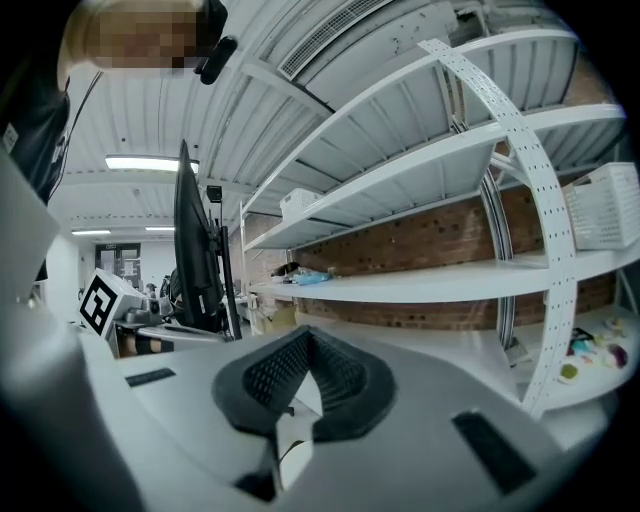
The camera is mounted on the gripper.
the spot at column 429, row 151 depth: 335 mm.
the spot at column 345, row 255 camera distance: 1374 mm.
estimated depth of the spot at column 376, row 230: 1147 mm.
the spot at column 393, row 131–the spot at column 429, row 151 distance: 564 mm.
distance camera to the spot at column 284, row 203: 1058 mm.
